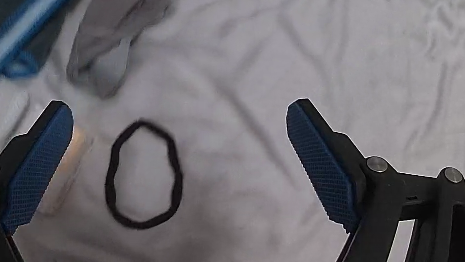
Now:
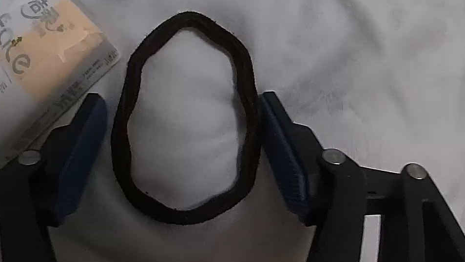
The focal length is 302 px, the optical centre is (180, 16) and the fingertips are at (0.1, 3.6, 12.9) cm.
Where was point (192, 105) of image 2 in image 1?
[147, 168]
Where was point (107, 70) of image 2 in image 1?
[99, 152]
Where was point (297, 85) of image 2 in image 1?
[203, 156]
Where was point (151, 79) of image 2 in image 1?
[125, 155]
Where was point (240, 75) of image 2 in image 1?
[171, 153]
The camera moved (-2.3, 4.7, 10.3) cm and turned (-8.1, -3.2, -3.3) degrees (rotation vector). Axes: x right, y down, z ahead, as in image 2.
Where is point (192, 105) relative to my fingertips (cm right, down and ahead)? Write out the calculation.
In image 1: (147, 168)
Lens distortion: too large to triangulate
Depth ≈ 10.9 cm
Right of the camera = (x − centre x) × depth ÷ focal length = (192 − 180) × 10.9 ÷ 302 = 0.4 cm
Down from the camera = (y − centre y) × depth ÷ focal length = (105 − 16) × 10.9 ÷ 302 = 3.2 cm
From the fingertips = (right, down, depth) − fingertips = (0.4, 3.2, 10.9) − (0.1, 3.6, 12.9) = (0.3, -0.4, -2.0) cm
Would the fingertips close on that exact spot? yes
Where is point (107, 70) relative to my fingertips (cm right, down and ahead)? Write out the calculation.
In image 1: (99, 152)
Lens distortion: too large to triangulate
Depth ≈ 11.6 cm
Right of the camera = (x − centre x) × depth ÷ focal length = (107 − 180) × 11.6 ÷ 302 = -2.8 cm
Down from the camera = (y − centre y) × depth ÷ focal length = (70 − 16) × 11.6 ÷ 302 = 2.1 cm
From the fingertips = (right, down, depth) − fingertips = (-2.8, 2.1, 11.6) − (0.1, 3.6, 12.9) = (-2.9, -1.5, -1.3) cm
Would the fingertips close on that exact spot? maybe
